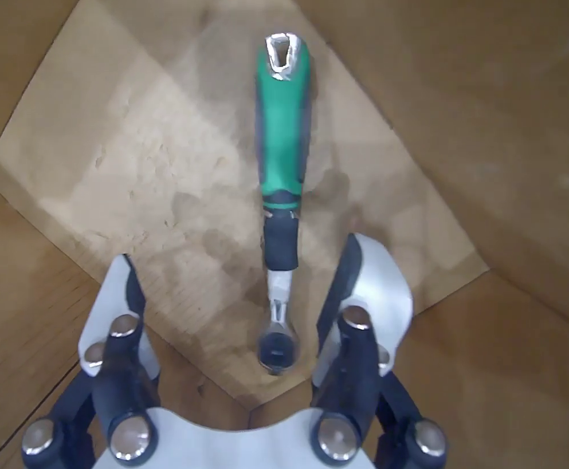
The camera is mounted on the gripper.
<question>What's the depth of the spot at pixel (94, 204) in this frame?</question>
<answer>179 mm</answer>
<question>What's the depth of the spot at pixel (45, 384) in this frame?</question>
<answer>130 mm</answer>
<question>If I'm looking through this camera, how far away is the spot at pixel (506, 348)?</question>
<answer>163 mm</answer>
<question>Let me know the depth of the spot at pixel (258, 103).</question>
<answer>134 mm</answer>
